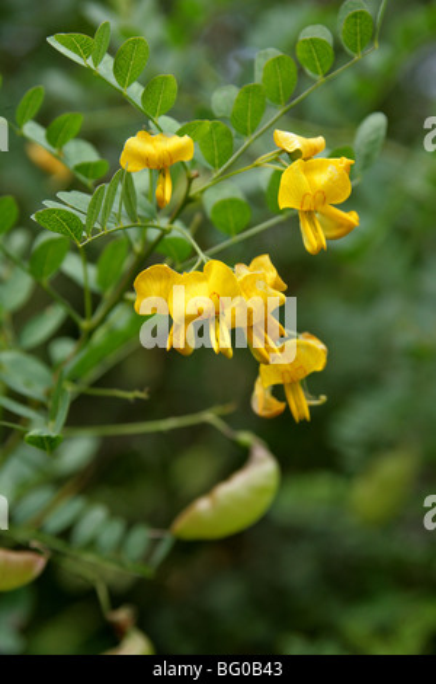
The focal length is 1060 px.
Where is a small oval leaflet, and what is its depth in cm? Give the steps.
Pixel: (130, 61)
Opposite edges: (121, 86), (140, 37)
Apparent size = √((140 - 121)² + (86 - 37)²) = 53 px
Real size ≈ 1.6 cm
Distance = focal length · real size / apparent size = 1060 · 1.6 / 53 = 32.0 cm
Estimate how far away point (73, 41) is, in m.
0.32
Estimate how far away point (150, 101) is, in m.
0.33
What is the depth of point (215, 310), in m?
0.31
